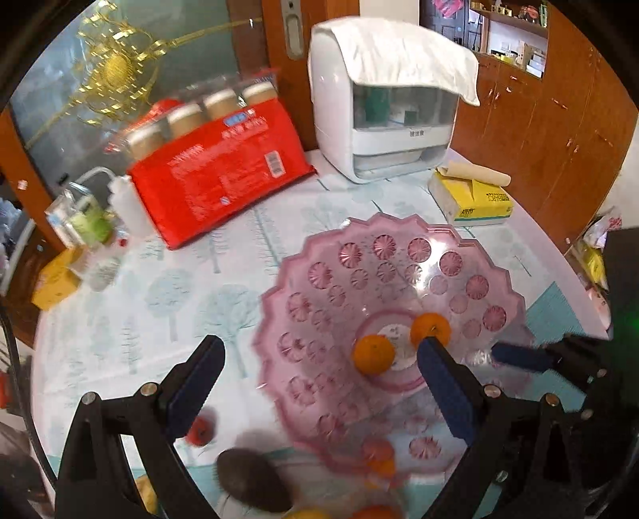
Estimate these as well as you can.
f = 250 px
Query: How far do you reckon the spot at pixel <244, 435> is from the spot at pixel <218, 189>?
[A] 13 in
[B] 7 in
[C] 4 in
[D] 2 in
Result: A
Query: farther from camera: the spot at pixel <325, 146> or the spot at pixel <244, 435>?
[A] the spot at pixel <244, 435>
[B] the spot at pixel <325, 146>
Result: B
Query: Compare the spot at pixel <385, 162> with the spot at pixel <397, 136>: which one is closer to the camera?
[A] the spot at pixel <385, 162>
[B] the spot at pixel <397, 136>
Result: B
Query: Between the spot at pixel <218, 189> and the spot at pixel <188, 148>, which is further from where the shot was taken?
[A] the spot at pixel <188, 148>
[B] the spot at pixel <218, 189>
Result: B
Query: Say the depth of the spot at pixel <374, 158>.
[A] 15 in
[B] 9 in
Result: A
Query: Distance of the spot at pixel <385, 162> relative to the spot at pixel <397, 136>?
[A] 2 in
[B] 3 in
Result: B
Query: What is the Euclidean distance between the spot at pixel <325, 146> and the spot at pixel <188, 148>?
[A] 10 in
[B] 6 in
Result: A
